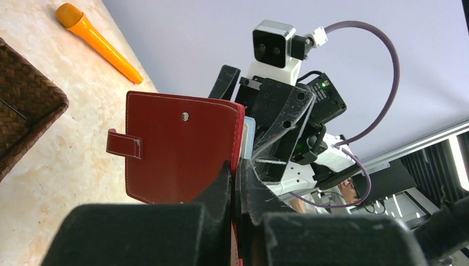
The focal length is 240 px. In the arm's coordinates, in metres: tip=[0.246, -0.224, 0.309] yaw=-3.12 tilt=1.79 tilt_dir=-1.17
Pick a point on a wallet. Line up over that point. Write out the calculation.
Wallet: pixel (180, 141)
Going straight down, the gripper lands at: (201, 183)
Error right in the image: about -0.028 m
Error up in the image: about 0.015 m
Image right, in the arm's axes = (cos(yaw), sin(yaw)) = (cos(-3.12), sin(-3.12)) = (-1.000, -0.022)
Image up, in the arm's axes = (-sin(yaw), cos(yaw)) = (0.022, -1.000)
Move = error right * image right + error up * image up = -0.028 * (-1.000, -0.022) + 0.015 * (0.022, -1.000) = (0.028, -0.014) m
Goal = tip + move = (0.246, -0.224) + (0.028, -0.014) = (0.274, -0.238) m
Length of the move = sqrt(0.028^2 + (-0.014)^2) = 0.031 m
Already lined up (within 0.02 m)? 0.031 >= 0.02, so no
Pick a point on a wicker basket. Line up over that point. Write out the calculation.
Wicker basket: pixel (33, 100)
Going straight down, the gripper lands at: (201, 183)
Error right in the image: about -0.132 m
Error up in the image: about 0.187 m
Image right, in the arm's axes = (cos(yaw), sin(yaw)) = (cos(-3.12), sin(-3.12)) = (-1.000, -0.022)
Image up, in the arm's axes = (-sin(yaw), cos(yaw)) = (0.022, -1.000)
Move = error right * image right + error up * image up = -0.132 * (-1.000, -0.022) + 0.187 * (0.022, -1.000) = (0.136, -0.184) m
Goal = tip + move = (0.246, -0.224) + (0.136, -0.184) = (0.382, -0.408) m
Length of the move = sqrt(0.136^2 + (-0.184)^2) = 0.229 m
Already lined up (within 0.02 m)? 0.229 >= 0.02, so no
